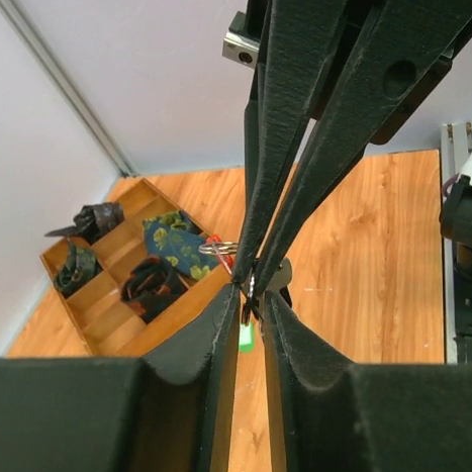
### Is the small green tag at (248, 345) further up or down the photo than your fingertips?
down

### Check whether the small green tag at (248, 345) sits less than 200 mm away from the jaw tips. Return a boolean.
false

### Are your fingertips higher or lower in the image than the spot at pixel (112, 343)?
higher

